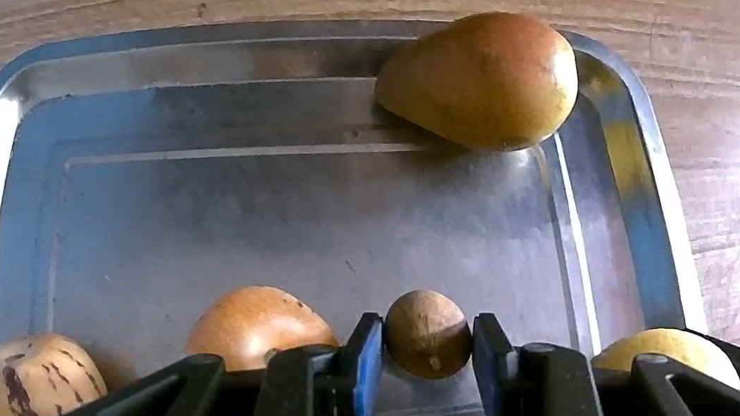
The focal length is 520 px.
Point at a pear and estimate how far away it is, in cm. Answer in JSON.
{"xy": [479, 82], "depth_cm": 17.0}
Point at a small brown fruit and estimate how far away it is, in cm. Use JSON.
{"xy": [427, 343], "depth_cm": 14.1}
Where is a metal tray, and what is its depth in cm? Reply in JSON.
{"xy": [310, 197], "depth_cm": 19.2}
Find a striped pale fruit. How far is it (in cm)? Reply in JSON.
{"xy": [32, 386], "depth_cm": 11.0}
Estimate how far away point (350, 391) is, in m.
0.100
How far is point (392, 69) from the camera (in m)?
0.193
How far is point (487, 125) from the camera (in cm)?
17.8
